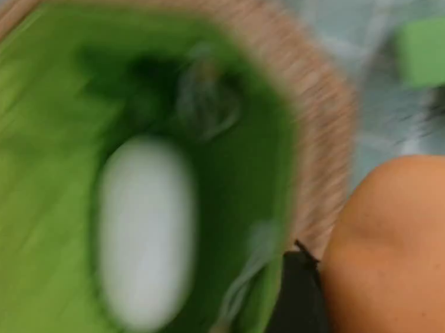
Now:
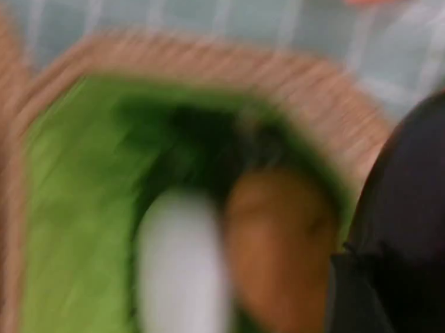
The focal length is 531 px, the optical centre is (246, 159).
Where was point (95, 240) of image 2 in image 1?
[57, 182]
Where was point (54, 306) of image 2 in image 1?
[16, 242]
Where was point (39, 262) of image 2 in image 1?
[1, 194]
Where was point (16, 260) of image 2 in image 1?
out of view
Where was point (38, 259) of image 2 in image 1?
[0, 192]
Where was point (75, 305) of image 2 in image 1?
[37, 244]
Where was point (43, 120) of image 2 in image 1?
[6, 49]
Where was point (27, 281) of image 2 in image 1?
out of view
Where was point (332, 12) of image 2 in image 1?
out of view
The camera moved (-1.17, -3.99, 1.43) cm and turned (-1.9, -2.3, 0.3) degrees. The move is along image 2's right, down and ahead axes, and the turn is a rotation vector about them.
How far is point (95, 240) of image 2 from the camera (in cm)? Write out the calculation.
Same point in image 1: (57, 182)
Lens distortion: small
With the camera's turn undone = (57, 182) rotated by (1.9, 2.3, -0.3) degrees = (81, 165)
Disparity in y = 165 − 240 = -75 px
Pixels from centre = 165 − 159 = 6 px
Depth = (focal length × move down − pixels from centre × move ahead) / disparity = (531 × (-3.99) − 6 × 1.43) / (-75) = (-2118.69 − 8.58) / (-75) = -2127.27 / (-75) = 28.4 cm
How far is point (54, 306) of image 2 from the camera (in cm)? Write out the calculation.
Same point in image 1: (16, 242)
Lens distortion: small
With the camera's turn undone = (16, 242) rotated by (1.9, 2.3, -0.3) degrees = (42, 224)
Disparity in y = 224 − 306 = -82 px
Pixels from centre = 224 − 159 = 65 px
Depth = (focal length × move down − pixels from centre × move ahead) / disparity = (531 × (-3.99) − 65 × 1.43) / (-82) = (-2118.69 − 92.95) / (-82) = -2211.64 / (-82) = 27.0 cm
